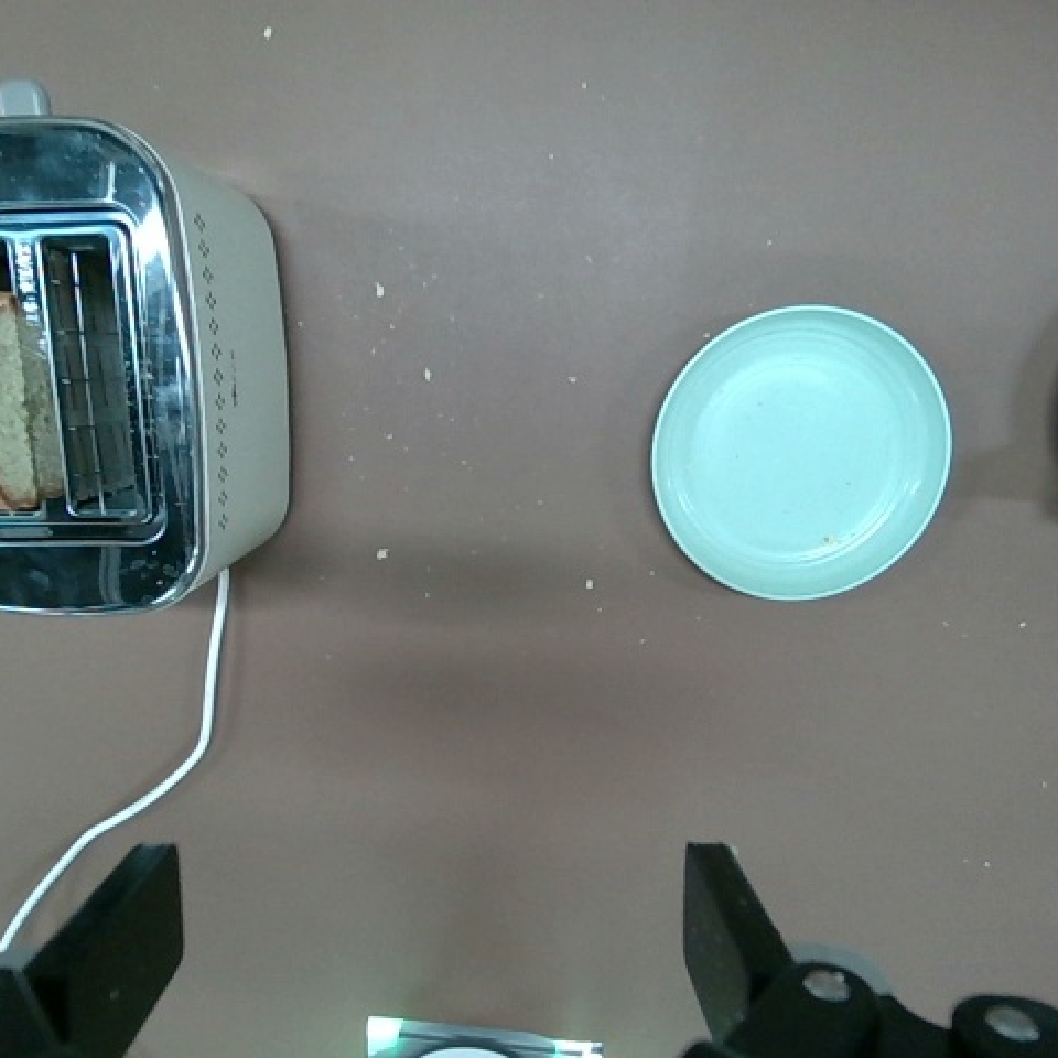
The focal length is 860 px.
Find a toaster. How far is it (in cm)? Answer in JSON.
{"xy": [137, 265], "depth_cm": 41.2}
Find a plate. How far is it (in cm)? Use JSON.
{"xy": [803, 435], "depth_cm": 58.4}
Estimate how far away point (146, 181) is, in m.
0.404
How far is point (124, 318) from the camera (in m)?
0.417
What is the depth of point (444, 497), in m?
0.613
